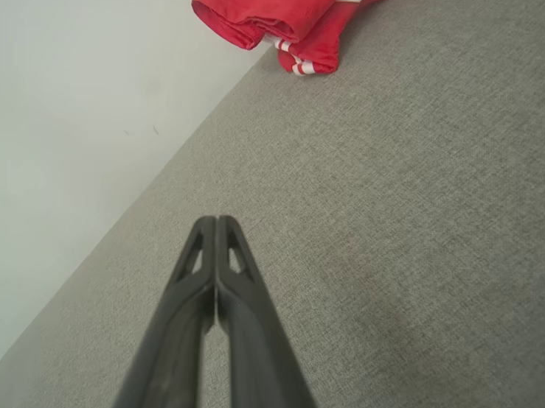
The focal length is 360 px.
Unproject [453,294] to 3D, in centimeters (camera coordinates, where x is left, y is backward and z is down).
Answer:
(-6.8, -14.6, 3.4)

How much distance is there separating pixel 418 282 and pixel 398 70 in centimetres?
12.8

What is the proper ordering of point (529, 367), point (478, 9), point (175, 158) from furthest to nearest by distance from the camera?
point (175, 158) > point (478, 9) > point (529, 367)

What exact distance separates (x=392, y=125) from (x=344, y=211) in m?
0.054

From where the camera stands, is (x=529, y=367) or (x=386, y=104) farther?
(x=386, y=104)

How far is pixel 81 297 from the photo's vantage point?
1.196ft

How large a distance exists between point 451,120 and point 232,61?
0.422 m

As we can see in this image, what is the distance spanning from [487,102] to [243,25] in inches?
7.60

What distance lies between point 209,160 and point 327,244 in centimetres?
16.5

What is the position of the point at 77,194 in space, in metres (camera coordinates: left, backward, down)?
(0.333, -0.584, -0.015)

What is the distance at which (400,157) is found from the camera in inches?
7.44

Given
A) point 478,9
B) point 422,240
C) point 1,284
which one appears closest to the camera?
point 422,240

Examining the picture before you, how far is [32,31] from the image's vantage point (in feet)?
1.426

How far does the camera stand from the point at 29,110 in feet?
1.596

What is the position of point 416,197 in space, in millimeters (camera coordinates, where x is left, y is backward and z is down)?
(-64, -173, -3)

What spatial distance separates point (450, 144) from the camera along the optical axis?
17.5 cm

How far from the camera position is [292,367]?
2.47 inches

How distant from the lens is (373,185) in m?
0.190

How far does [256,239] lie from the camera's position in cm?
22.5

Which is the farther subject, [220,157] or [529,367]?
[220,157]

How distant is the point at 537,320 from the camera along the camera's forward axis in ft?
0.416

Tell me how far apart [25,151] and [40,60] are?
148 mm

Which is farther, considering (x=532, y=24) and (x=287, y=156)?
(x=287, y=156)
